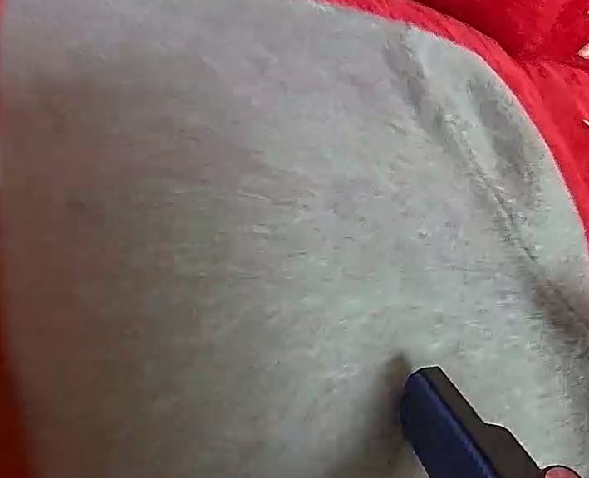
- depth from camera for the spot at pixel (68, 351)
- around 11.2 cm
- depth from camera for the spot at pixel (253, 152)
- around 14.8 cm
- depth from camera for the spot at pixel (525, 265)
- around 16.9 cm
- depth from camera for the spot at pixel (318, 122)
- around 16.6 cm
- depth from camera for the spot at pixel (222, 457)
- around 10.7 cm
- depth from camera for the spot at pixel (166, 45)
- around 15.8 cm
